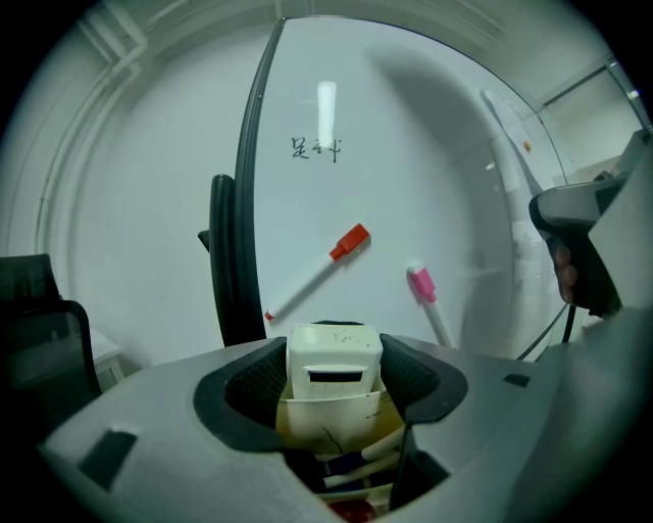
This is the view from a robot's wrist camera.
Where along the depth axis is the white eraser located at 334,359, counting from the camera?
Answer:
6.6 centimetres
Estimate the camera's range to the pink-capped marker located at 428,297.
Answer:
13.0 centimetres
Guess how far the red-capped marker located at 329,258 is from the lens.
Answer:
12.4 centimetres
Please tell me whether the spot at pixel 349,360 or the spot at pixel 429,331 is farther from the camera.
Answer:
The spot at pixel 429,331
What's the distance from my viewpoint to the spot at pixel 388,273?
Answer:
13.3 centimetres
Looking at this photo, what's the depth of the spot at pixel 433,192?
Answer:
13.5 centimetres
